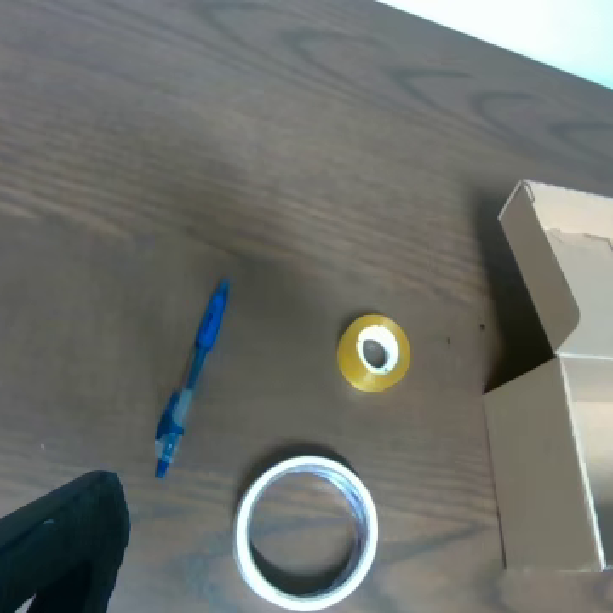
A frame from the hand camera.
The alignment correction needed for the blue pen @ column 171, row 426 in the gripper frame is 0.131 m to the left and 0.152 m down.
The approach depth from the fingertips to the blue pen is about 0.213 m.
